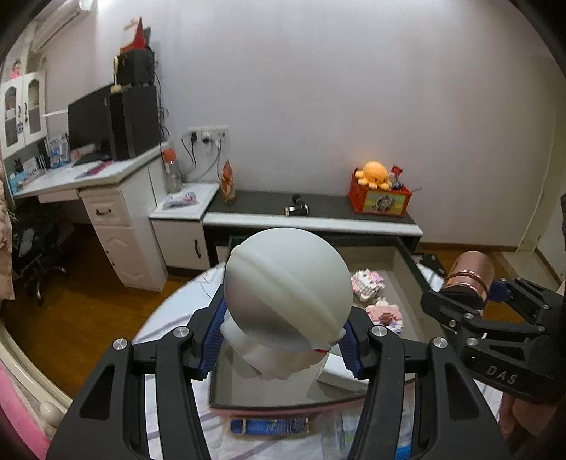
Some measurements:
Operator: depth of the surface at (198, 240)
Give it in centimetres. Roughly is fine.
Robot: About 106 cm
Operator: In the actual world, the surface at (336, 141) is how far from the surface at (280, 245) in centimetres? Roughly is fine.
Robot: About 123 cm
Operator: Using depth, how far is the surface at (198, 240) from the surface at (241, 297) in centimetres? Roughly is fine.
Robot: About 106 cm
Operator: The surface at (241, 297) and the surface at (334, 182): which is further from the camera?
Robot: The surface at (334, 182)
